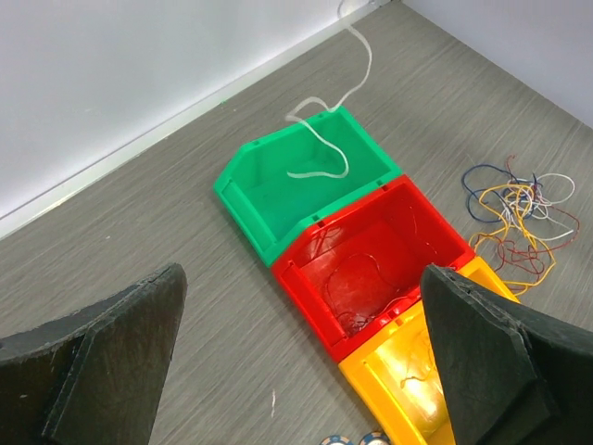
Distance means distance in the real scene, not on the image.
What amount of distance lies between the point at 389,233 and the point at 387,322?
0.524 feet

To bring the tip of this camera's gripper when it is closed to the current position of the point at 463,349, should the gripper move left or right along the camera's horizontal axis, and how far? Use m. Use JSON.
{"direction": "right", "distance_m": 0.042}

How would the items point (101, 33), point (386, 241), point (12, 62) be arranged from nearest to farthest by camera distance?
1. point (12, 62)
2. point (101, 33)
3. point (386, 241)

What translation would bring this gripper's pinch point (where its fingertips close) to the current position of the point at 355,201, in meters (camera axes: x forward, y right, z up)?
(0.280, 0.059, 0.041)

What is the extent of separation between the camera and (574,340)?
7.2cm

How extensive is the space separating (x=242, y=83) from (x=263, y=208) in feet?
0.73

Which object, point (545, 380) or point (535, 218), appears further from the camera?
point (535, 218)

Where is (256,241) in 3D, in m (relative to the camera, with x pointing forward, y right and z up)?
(0.442, -0.043, -0.021)

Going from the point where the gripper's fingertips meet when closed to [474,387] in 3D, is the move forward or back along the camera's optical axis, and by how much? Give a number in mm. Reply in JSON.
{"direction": "back", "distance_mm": 48}

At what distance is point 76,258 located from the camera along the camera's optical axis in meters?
0.45

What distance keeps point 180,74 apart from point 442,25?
0.54 metres

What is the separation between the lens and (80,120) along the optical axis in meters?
0.47

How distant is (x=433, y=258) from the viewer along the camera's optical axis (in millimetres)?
457

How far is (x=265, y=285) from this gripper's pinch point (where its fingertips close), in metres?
0.31

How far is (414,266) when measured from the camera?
1.585 ft

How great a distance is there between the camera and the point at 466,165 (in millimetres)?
579

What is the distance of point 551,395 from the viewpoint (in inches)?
2.72

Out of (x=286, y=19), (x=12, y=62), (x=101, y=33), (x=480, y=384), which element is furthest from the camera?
(x=286, y=19)

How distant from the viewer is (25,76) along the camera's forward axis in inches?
15.29

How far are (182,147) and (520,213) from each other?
1.550 feet

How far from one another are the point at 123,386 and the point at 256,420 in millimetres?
325

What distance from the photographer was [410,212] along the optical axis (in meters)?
0.46

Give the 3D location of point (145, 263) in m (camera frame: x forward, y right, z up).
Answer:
(0.450, -0.167, -0.046)

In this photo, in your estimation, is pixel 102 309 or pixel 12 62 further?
pixel 12 62

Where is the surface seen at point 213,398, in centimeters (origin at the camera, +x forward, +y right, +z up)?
(39.3, -8.0, -17.1)

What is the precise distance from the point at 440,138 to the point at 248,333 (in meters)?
0.40

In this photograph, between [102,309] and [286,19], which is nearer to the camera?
[102,309]
